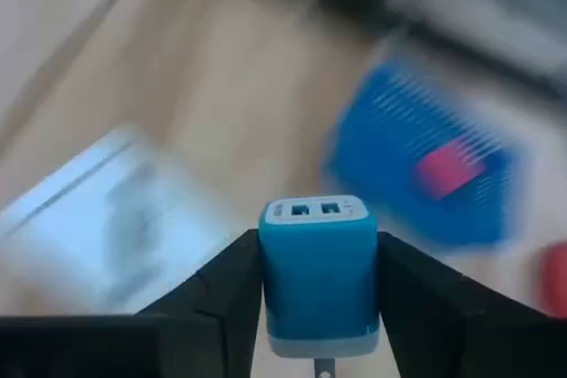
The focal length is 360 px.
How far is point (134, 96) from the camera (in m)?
0.28
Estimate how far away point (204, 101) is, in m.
0.30
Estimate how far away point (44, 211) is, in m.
0.20
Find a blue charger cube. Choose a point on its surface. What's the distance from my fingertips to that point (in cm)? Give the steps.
Where the fingertips would meet: at (318, 243), depth ~ 10.9 cm
Blue charger cube: at (318, 230), depth ~ 9.1 cm
Ahead = object depth - fingertip depth = 9.1 - 10.9 = -1.8 cm
Right of the fingertips ~ -0.2 cm
Down from the fingertips ~ -0.6 cm
Straight-line distance = sqrt(ahead**2 + right**2 + down**2) = sqrt((-1.8)**2 + (-0.2)**2 + (-0.6)**2) = 1.9 cm
